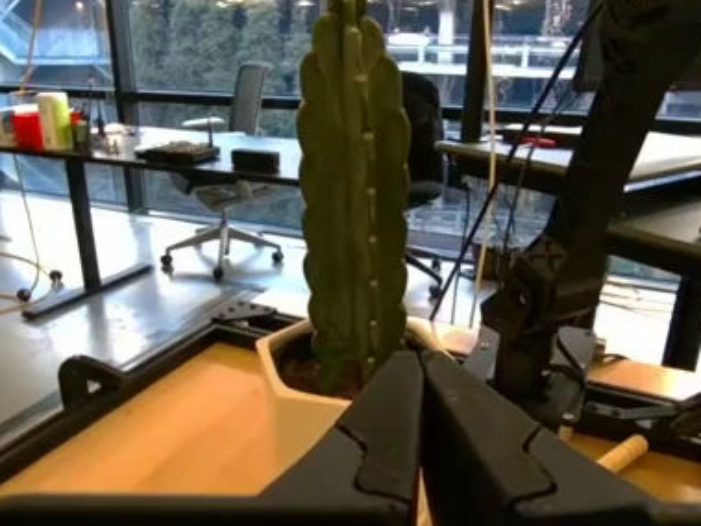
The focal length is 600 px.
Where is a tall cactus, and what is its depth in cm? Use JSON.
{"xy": [350, 119], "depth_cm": 34.5}
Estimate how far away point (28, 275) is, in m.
3.314
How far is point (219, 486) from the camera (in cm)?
49.5
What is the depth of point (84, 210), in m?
2.981
